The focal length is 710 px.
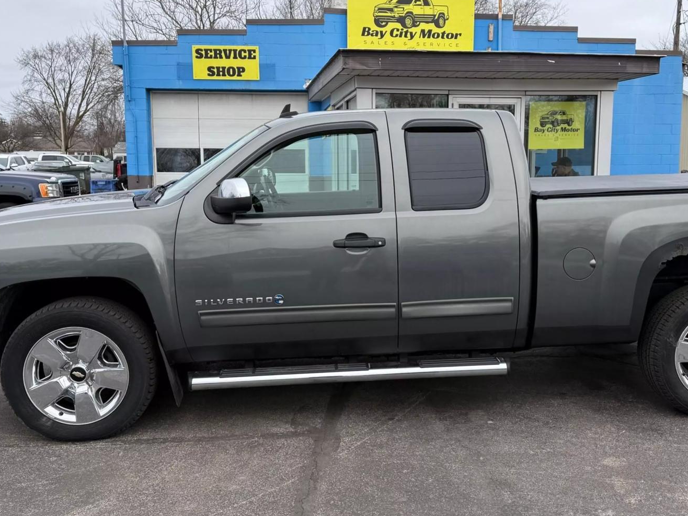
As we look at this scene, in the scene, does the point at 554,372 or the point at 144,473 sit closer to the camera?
the point at 144,473

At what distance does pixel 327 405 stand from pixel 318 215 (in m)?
1.42

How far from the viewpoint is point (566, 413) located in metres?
4.62

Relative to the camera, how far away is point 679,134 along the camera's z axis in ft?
51.0

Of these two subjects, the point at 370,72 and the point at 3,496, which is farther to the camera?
the point at 370,72

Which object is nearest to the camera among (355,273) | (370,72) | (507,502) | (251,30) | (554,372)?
(507,502)

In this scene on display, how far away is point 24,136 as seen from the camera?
72640mm

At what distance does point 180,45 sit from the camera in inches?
641

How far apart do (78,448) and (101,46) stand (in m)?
57.2

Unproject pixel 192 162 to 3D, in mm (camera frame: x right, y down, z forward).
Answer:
(-3571, -2262, 17034)

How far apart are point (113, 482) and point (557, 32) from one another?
1473 centimetres

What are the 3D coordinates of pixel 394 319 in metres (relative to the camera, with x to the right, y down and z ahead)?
(0.31, 0.37, 4.27)

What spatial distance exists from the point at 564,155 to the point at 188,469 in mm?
9383

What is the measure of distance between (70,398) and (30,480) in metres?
0.56

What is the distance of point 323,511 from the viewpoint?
11.2 ft

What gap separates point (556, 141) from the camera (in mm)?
11549

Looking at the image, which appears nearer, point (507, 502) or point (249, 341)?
point (507, 502)

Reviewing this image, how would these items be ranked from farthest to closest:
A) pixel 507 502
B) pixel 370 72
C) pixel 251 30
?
pixel 251 30, pixel 370 72, pixel 507 502

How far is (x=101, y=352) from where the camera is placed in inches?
169

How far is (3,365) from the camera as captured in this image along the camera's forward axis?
424 cm

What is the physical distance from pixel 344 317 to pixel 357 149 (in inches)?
40.6

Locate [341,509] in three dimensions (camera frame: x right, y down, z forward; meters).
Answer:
(-0.01, 1.21, 3.42)

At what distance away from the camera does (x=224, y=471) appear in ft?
12.8
